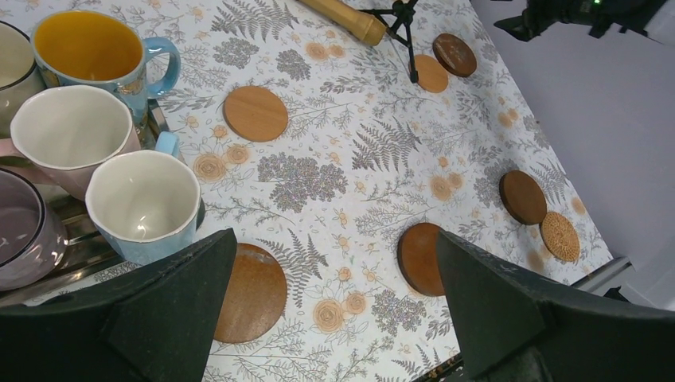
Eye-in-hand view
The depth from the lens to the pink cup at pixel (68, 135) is 31.6 centimetres.
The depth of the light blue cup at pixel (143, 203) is 31.3 centimetres.
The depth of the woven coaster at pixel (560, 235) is 65.6 centimetres.
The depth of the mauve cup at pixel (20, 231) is 33.0 centimetres.
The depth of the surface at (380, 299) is 45.8 centimetres.
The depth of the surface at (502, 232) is 59.8 centimetres.
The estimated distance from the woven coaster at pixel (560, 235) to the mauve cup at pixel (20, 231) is 80.9 centimetres.
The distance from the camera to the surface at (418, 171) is 57.3 centimetres.
